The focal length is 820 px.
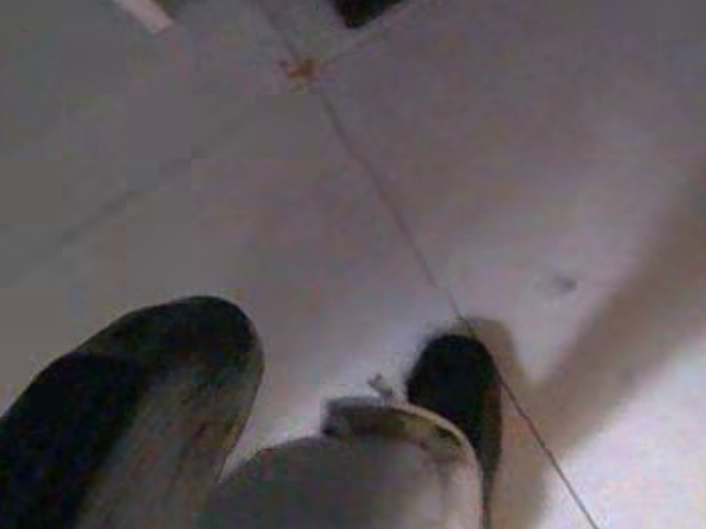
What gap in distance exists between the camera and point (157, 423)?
77 millimetres

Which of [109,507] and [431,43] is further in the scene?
[431,43]

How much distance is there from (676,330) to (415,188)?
0.223m

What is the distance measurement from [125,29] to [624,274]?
0.429 metres

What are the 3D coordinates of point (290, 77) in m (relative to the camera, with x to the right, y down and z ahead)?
(-0.046, -0.143, 0.630)

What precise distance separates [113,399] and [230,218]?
572 mm

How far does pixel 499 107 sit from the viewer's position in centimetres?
60.3

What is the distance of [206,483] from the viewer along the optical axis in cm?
9.1

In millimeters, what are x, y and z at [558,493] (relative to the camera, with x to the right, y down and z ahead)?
(156, 174, 604)

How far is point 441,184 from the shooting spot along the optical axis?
2.006 feet

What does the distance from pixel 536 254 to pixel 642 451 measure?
168mm

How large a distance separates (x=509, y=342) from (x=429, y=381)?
67 millimetres

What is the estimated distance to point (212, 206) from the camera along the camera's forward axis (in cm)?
64.2

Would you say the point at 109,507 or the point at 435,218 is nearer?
the point at 109,507

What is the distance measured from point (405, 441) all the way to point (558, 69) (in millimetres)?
387

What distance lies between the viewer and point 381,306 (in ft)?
2.035

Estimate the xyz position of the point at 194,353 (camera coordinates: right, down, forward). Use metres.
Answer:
(-0.016, 0.009, 0.087)

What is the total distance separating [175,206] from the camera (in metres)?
0.648

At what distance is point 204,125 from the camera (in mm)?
643

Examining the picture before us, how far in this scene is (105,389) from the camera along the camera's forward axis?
7.5 centimetres

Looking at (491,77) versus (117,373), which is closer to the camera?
(117,373)
